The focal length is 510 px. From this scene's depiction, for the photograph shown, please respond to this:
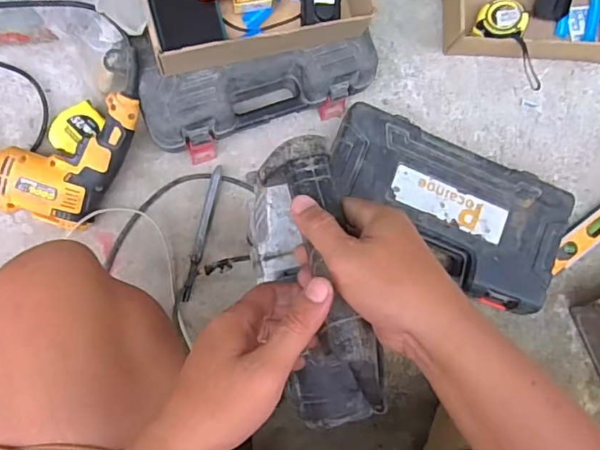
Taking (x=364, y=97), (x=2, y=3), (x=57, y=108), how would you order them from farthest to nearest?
(x=364, y=97) → (x=57, y=108) → (x=2, y=3)

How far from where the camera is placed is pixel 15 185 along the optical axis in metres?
0.63

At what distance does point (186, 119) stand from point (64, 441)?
1.316ft

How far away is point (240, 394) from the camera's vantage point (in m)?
0.30

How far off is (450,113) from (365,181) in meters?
0.20

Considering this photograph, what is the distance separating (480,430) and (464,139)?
584 millimetres

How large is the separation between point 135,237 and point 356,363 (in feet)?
1.44

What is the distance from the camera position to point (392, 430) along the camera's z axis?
0.74 meters

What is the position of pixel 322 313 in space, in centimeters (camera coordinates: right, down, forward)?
(1.3, 5.5, 31.8)

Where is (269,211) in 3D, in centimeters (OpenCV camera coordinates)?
(-3.0, -1.2, 47.1)

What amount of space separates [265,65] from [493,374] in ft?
1.67

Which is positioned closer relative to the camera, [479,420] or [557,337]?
[479,420]

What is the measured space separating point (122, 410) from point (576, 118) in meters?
0.79

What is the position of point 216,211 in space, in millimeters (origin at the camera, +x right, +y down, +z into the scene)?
(-123, -19, 736)

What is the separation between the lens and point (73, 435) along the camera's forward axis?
0.38m

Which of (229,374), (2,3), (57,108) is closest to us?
(229,374)

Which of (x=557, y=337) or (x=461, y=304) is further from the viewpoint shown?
(x=557, y=337)

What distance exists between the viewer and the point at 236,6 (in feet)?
2.12

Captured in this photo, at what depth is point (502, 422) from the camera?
0.964 ft

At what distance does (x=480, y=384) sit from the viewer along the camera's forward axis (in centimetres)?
29.5

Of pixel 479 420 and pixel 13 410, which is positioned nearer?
pixel 479 420

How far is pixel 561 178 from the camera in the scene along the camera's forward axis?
828 mm

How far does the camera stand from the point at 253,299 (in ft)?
1.17
